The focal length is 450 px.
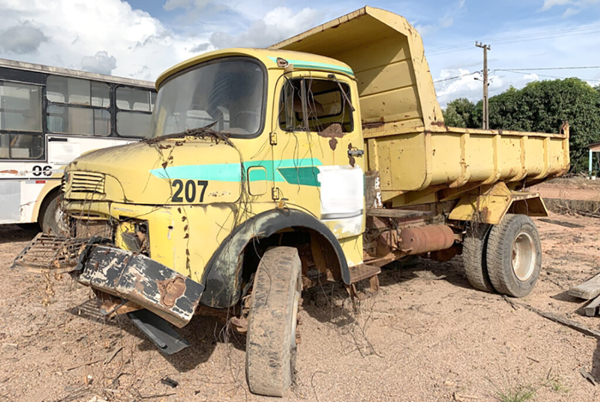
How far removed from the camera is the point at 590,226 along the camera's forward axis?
36.0ft

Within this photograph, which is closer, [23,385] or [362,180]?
[23,385]

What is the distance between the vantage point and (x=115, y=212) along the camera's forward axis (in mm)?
3057

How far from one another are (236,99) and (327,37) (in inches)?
71.4

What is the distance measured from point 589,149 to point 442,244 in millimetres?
23859

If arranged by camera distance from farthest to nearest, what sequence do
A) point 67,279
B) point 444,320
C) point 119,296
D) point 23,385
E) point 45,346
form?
point 67,279
point 444,320
point 45,346
point 23,385
point 119,296

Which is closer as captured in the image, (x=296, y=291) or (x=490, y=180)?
(x=296, y=291)

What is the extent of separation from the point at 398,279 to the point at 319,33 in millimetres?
3534

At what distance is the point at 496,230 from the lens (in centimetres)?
563

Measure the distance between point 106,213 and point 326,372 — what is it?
2070mm

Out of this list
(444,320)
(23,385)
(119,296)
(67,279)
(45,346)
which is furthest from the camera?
(67,279)

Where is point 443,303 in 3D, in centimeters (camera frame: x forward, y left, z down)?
(529, -169, 121)

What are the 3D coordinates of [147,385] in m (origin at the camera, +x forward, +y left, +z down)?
(3.33, 1.14, 1.38)

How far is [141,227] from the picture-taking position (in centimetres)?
300

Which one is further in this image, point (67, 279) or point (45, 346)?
point (67, 279)

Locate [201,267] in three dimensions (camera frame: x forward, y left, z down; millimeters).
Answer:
(3006, 659, 447)

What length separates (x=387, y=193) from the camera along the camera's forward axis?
494 centimetres

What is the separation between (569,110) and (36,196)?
24.8 metres

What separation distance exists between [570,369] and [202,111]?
12.0 ft

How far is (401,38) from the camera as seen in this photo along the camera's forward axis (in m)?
4.71

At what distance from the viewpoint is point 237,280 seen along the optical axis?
3096mm

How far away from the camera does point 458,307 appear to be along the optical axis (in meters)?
5.12

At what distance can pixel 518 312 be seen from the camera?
500 cm
